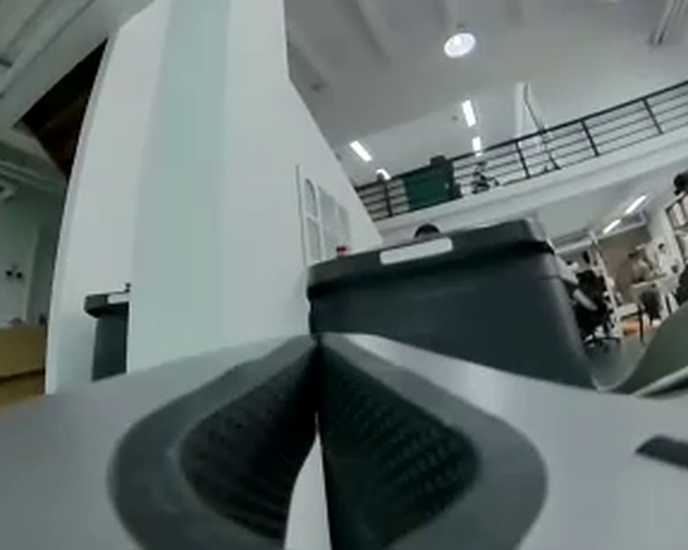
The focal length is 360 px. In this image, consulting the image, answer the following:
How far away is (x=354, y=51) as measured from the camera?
5.45m

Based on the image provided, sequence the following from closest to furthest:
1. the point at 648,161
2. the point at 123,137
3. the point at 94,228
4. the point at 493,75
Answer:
the point at 94,228
the point at 123,137
the point at 648,161
the point at 493,75

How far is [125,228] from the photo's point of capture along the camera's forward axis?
4.350 ft

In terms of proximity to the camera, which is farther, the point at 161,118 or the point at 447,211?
the point at 447,211

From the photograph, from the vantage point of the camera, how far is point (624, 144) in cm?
484.9

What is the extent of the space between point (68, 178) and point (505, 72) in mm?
6550

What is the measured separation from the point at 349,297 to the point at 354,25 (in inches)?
231.55

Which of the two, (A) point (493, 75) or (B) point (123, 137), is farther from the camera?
(A) point (493, 75)

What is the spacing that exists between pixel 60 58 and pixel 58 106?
0.60m

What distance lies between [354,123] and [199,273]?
245.13 inches

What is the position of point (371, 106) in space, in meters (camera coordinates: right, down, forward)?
(0.537, -2.983, 5.969)

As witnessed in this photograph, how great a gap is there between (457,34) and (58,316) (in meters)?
6.10

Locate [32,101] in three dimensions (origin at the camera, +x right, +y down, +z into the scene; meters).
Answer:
(-2.047, -0.989, 1.668)

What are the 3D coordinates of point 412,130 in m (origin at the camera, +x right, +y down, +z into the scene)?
(1.278, -2.556, 6.112)

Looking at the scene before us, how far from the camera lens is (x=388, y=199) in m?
6.22

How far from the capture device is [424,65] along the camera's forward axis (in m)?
5.57

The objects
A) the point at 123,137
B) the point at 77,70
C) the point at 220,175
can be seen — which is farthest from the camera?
the point at 77,70

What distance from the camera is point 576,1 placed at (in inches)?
179.67

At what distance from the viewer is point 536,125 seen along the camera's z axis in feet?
18.65

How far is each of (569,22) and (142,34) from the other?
6939 millimetres

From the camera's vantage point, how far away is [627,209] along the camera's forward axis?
18.825ft

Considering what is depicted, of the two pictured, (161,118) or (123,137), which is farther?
(123,137)

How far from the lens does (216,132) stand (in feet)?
1.71
